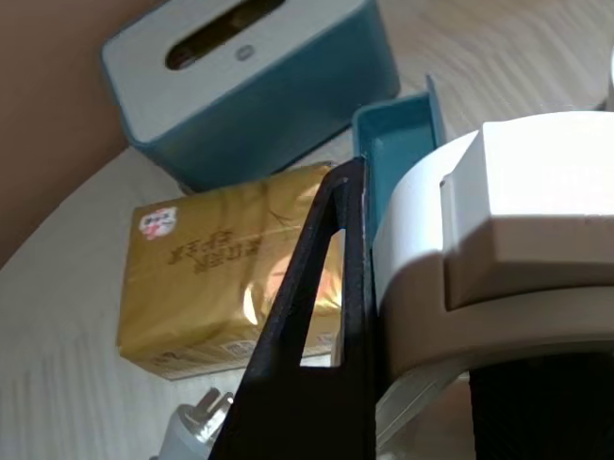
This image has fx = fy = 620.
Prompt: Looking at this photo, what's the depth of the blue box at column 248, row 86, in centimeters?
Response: ~34.3 cm

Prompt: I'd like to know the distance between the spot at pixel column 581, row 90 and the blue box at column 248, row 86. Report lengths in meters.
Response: ~0.229 m

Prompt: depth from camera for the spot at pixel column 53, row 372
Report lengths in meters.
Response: ~0.462 m

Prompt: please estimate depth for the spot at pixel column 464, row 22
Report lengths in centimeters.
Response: ~46.3 cm

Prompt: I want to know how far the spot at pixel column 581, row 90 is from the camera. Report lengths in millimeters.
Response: ~402 mm

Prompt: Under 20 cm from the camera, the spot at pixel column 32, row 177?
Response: no

